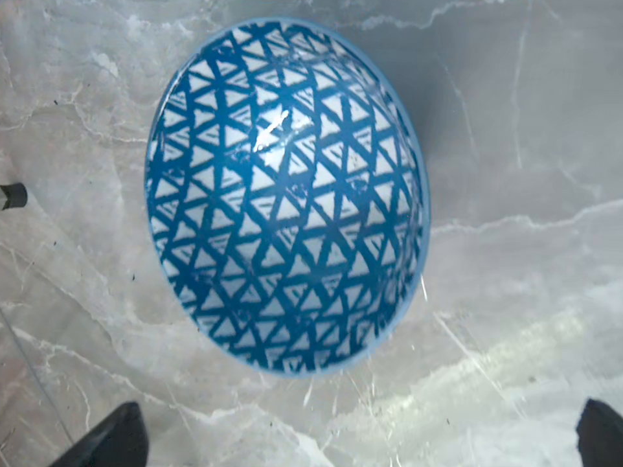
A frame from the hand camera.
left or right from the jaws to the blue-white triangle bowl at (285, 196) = left
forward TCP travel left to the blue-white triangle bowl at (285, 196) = 0.115 m
